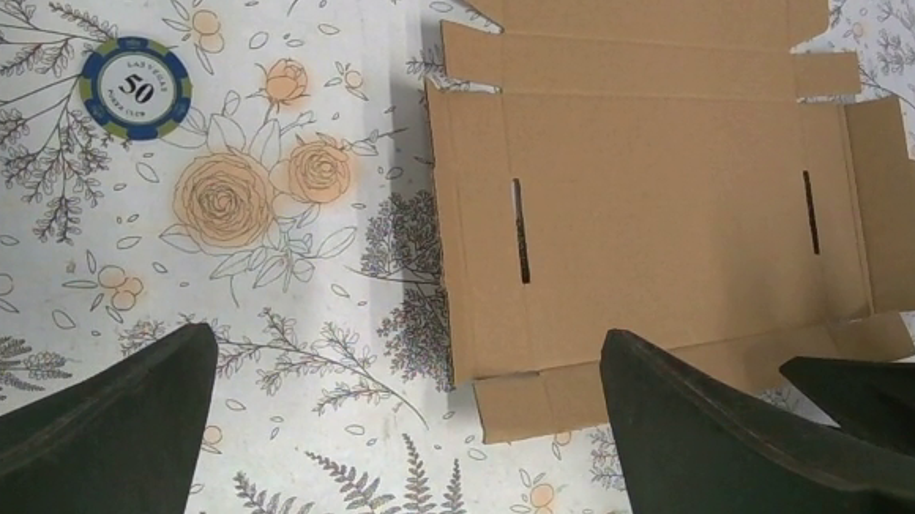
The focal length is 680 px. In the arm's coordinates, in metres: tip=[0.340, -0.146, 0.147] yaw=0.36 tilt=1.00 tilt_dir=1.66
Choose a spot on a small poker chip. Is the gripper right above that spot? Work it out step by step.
Small poker chip: at (131, 79)
Spot straight below the gripper: (282, 325)
Error right in the picture ≈ -0.061 m
Error up in the picture ≈ 0.094 m
Picture right, in the arm's axes = (cos(yaw), sin(yaw)) = (cos(0.36), sin(0.36)) = (0.936, 0.352)
Picture up, in the arm's axes = (-sin(yaw), cos(yaw)) = (-0.352, 0.936)
Move = error right · picture right + error up · picture up = -0.061 · (0.936, 0.352) + 0.094 · (-0.352, 0.936) = (-0.090, 0.067) m
Target = tip + move = (0.340, -0.146) + (-0.090, 0.067) = (0.250, -0.079) m
Length of the move = √((-0.090)² + 0.067²) = 0.112 m
Lined up (within 0.02 m)? 0.112 ≥ 0.02, so no
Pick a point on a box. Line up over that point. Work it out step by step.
Box: at (675, 205)
Spot straight below the gripper: (282, 325)
Error right in the picture ≈ 0.203 m
Error up in the picture ≈ 0.062 m
Picture right, in the arm's axes = (cos(yaw), sin(yaw)) = (cos(0.36), sin(0.36)) = (0.936, 0.352)
Picture up, in the arm's axes = (-sin(yaw), cos(yaw)) = (-0.352, 0.936)
Move = error right · picture right + error up · picture up = 0.203 · (0.936, 0.352) + 0.062 · (-0.352, 0.936) = (0.168, 0.129) m
Target = tip + move = (0.340, -0.146) + (0.168, 0.129) = (0.508, -0.017) m
Length of the move = √(0.168² + 0.129²) = 0.212 m
Already lined up (within 0.02 m)? 0.212 ≥ 0.02, so no
